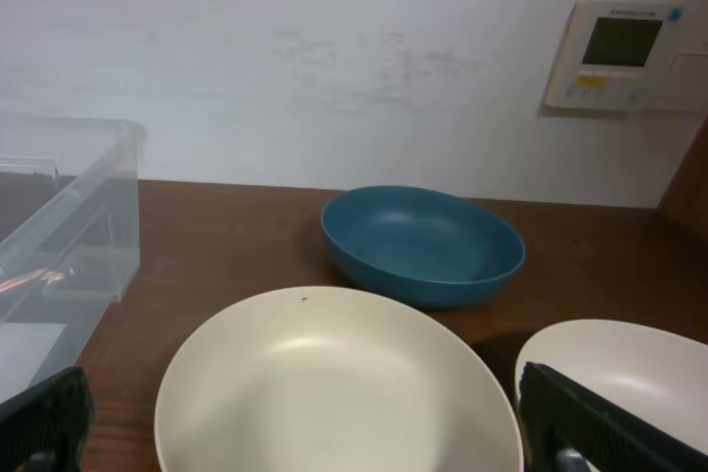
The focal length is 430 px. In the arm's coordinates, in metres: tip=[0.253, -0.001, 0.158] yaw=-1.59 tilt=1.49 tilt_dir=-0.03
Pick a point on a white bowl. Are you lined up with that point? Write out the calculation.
White bowl: at (321, 381)
Where the gripper would land if it went straight down: below the picture
Gap right in the picture ≈ 0.027 m
Gap up in the picture ≈ 0.155 m
Picture right, in the arm's axes = (cos(yaw), sin(yaw)) = (cos(-1.59), sin(-1.59)) = (-0.019, -1.000)
Picture up, in the arm's axes = (-sin(yaw), cos(yaw)) = (1.000, -0.019)
Move = gap right × picture right + gap up × picture up = 0.027 × (-0.019, -1.000) + 0.155 × (1.000, -0.019) = (0.154, -0.030) m
New position = tip + move = (0.253, -0.001) + (0.154, -0.030) = (0.407, -0.031) m
Distance to move = √(0.154² + (-0.030)²) = 0.157 m
Lined up (within 0.02 m)? 0.157 ≥ 0.02, so no
